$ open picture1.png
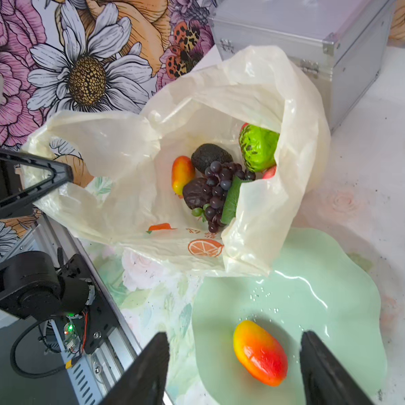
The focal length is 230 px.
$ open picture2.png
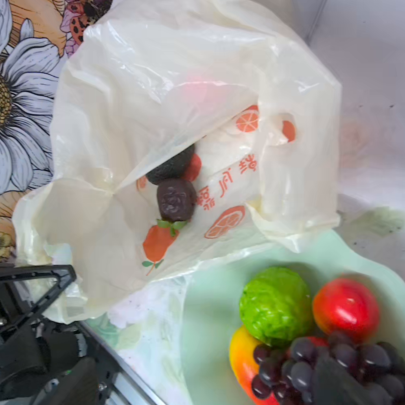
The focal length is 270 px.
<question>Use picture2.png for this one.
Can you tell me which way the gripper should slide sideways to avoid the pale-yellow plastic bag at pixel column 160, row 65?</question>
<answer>Right.</answer>
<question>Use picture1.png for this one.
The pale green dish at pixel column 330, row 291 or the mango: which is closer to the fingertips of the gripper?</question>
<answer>The pale green dish.</answer>
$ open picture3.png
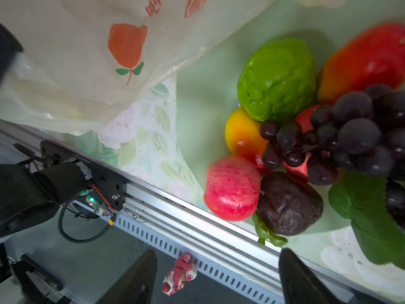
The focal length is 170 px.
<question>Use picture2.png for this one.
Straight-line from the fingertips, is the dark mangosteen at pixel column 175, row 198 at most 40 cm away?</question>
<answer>Yes.</answer>
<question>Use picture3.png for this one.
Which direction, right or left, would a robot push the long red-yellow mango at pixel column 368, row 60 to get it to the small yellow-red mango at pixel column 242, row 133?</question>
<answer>Left.</answer>
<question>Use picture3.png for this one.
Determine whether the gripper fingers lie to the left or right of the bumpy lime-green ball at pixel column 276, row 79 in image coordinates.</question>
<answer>Left.</answer>
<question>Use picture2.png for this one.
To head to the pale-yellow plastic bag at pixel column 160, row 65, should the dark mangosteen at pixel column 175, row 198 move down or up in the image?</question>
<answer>Up.</answer>
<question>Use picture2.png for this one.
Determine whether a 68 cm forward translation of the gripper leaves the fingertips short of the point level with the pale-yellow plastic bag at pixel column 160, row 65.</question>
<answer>No.</answer>
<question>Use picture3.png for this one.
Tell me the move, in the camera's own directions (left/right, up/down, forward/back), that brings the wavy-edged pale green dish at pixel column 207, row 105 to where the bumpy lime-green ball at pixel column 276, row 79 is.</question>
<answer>Right by 5.8 cm, up by 0.3 cm and back by 5.2 cm.</answer>
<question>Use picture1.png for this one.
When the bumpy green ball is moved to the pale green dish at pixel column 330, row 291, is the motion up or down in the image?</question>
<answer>Down.</answer>
